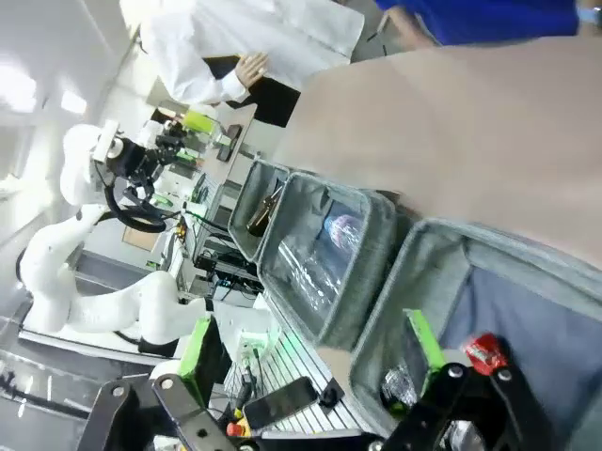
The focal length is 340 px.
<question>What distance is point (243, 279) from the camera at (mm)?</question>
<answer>2742</answer>
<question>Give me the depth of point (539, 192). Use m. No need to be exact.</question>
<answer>0.31</answer>
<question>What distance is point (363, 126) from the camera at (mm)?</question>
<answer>681</answer>
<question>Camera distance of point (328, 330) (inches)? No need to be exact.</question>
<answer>17</answer>
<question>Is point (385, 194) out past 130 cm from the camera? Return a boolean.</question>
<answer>False</answer>
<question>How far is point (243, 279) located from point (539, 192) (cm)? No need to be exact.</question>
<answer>258</answer>
